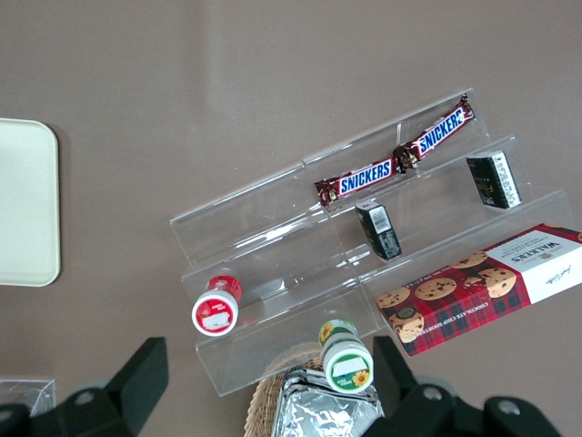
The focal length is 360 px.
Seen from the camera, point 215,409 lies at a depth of 62.1 cm.
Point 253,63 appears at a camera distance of 55.4 cm.
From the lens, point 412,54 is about 56.6 cm away.
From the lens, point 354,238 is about 59.9 cm away.
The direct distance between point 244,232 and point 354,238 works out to 18.1 cm.
